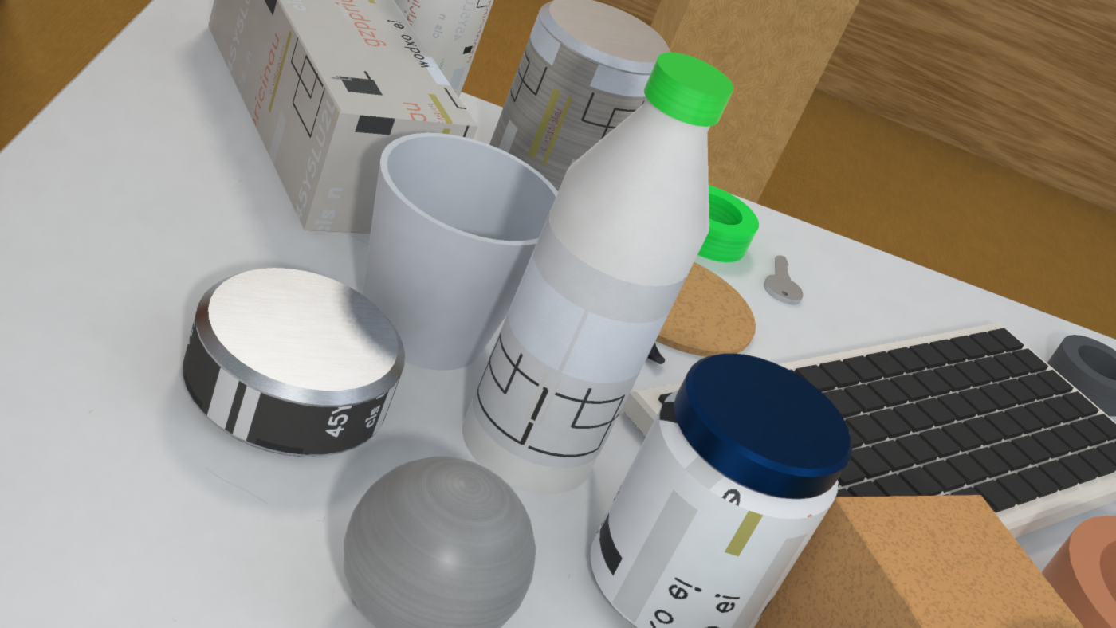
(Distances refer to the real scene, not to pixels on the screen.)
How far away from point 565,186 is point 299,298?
0.125m

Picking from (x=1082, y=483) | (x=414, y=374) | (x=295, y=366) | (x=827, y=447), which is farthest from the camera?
(x=1082, y=483)

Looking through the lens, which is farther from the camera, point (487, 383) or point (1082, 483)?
point (1082, 483)

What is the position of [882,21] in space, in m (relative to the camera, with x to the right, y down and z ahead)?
(0.782, -0.707, 3.391)

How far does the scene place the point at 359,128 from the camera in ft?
2.148

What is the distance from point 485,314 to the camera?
24.04 inches

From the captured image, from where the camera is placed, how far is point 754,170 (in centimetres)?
261.7

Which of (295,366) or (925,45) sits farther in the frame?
(925,45)

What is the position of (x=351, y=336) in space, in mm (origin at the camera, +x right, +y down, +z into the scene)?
(-83, 9, 568)

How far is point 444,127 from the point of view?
26.56 inches

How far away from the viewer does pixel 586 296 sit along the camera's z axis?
53.2 centimetres

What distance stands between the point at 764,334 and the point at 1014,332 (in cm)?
20.1

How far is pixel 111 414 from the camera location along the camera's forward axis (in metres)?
0.535

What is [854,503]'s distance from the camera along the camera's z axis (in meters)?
0.526

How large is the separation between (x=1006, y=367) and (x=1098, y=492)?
3.73 inches

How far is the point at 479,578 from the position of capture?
0.460 m

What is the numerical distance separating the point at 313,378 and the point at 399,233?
81mm
